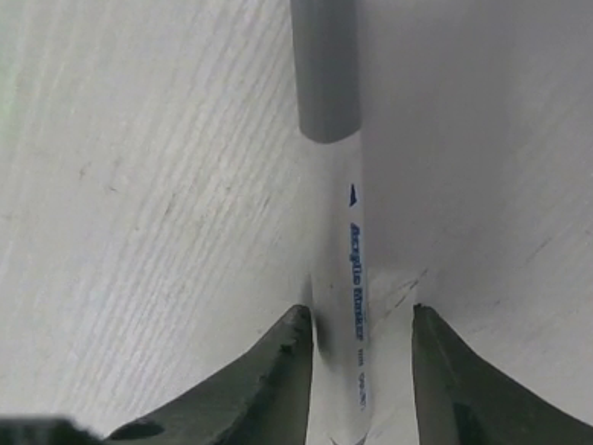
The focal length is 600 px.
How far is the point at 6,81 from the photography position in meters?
0.135

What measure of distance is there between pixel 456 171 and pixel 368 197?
0.020m

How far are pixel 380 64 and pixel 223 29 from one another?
32mm

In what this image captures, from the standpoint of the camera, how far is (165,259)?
0.150 m

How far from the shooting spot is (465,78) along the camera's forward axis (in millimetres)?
116

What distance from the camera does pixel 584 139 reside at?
0.385 ft

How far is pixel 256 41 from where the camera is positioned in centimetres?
12.1

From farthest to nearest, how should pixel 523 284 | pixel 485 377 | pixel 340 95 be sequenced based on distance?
pixel 523 284 > pixel 340 95 > pixel 485 377

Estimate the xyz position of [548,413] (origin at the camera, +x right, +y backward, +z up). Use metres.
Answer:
(0.035, -0.077, -0.026)

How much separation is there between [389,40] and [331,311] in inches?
2.57

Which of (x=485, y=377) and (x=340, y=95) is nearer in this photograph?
(x=485, y=377)

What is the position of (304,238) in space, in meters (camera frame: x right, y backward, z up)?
(0.002, -0.141, -0.004)

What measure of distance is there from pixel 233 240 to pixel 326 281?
0.024 m

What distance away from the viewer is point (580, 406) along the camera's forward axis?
15.1cm

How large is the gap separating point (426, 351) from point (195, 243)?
0.206ft

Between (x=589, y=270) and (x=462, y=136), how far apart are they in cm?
4.5

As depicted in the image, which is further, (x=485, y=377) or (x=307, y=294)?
(x=307, y=294)

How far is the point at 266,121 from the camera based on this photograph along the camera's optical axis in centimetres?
12.8

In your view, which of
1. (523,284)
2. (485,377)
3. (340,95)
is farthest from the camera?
(523,284)

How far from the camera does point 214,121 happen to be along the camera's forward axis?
131mm

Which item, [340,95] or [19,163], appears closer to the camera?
[340,95]

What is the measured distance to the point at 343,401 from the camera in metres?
0.154

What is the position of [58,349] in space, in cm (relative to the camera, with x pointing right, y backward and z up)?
(-6.5, -17.2, -3.6)
